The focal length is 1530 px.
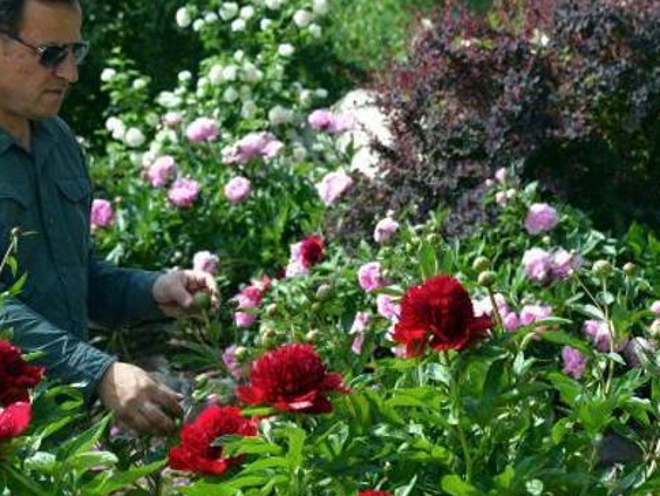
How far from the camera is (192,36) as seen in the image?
9262mm

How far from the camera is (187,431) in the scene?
252 cm

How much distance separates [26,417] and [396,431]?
627 millimetres

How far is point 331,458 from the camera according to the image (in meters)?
2.42

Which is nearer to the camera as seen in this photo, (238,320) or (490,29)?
(238,320)

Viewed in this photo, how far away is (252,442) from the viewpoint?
2.37 metres

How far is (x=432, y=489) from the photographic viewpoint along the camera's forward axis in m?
2.49

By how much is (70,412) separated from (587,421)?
0.88 meters

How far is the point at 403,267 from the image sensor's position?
4054mm

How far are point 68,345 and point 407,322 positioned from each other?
3.19ft

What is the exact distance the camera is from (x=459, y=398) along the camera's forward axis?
2442 millimetres

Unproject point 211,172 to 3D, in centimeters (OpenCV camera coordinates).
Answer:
(-51, -32, 655)

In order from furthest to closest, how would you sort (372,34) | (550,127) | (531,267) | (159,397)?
(372,34), (550,127), (531,267), (159,397)

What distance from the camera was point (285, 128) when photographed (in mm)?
6896

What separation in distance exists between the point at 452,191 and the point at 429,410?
2.88 meters

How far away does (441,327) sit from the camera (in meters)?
2.32

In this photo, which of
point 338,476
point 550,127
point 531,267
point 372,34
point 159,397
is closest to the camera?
point 338,476

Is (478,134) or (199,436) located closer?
(199,436)

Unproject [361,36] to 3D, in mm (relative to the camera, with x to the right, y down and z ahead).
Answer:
(203, -1372, 9927)

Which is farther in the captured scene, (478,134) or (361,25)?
(361,25)

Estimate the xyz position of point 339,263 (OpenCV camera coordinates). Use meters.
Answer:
(0.03, 0.05, 5.36)

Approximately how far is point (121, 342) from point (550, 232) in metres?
1.74

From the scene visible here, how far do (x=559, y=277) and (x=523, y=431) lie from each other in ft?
6.41
